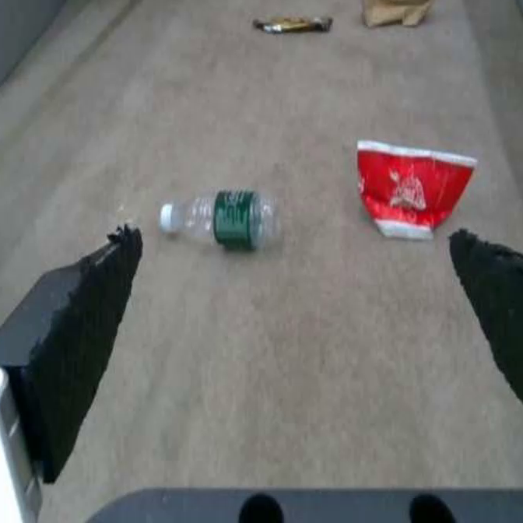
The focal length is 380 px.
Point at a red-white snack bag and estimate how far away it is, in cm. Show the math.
Position in the image: (412, 187)
Edge pixels: (359, 185), (458, 200)
Size in pixels = √((458 − 359)² + (200 − 185)²) = 100 px
Physical size ≈ 13.9 cm
Depth = focal length × physical size ÷ size in pixels = 380 × 13.9 ÷ 100 = 52.8 cm
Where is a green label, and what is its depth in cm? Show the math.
Position in the image: (233, 233)
Edge pixels: (214, 219), (250, 220)
Size in pixels = √((250 − 214)² + (220 − 219)²) = 36 px
Physical size ≈ 5.0 cm
Depth = focal length × physical size ÷ size in pixels = 380 × 5.0 ÷ 36 = 52.8 cm
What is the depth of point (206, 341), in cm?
47.7
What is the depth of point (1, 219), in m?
0.64
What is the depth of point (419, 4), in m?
0.94
